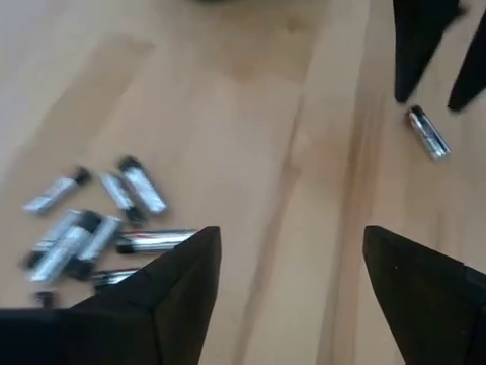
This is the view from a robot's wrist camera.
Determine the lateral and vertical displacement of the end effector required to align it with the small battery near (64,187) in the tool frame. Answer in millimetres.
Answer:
It's 148 mm to the left and 21 mm down.
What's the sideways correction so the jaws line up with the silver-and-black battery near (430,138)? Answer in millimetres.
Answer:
Looks like 125 mm to the right.
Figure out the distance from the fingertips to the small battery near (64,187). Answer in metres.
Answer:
Estimated at 0.186 m.
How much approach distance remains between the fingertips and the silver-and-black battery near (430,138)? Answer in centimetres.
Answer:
Something like 17.0 cm.
